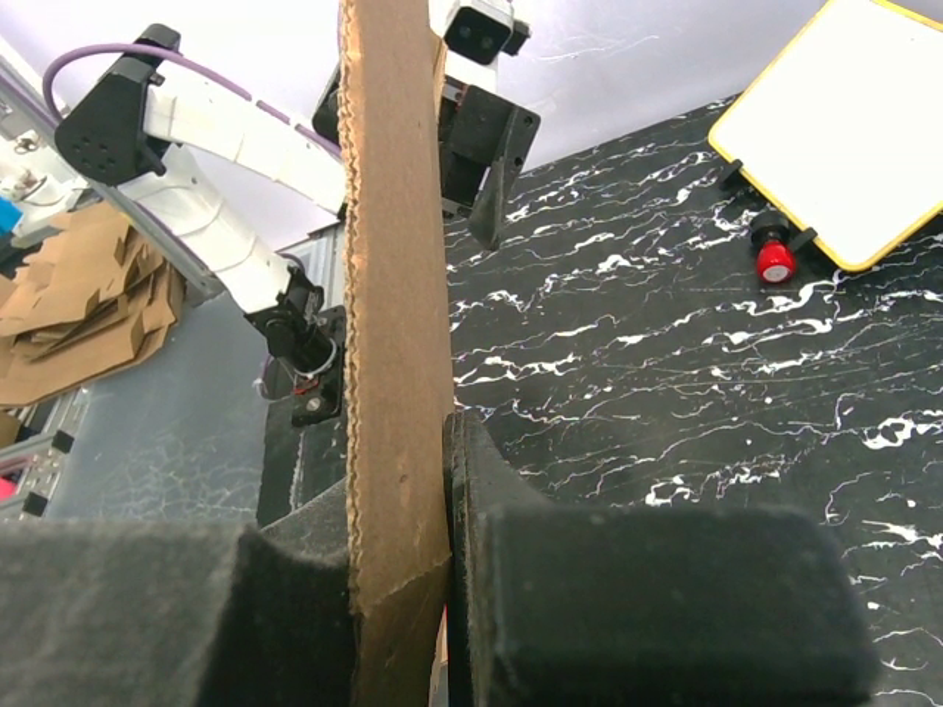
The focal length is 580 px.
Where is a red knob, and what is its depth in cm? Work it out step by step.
Position in the image: (774, 261)
Opposite edges: (776, 242), (776, 283)
Size in pixels = 283 − 242 = 41 px
Actual size ≈ 4.3 cm
Depth = focal length × actual size ÷ size in pixels = 580 × 4.3 ÷ 41 = 60.8 cm
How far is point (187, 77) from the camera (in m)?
0.481
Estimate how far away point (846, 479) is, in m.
0.481
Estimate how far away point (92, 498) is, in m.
0.810
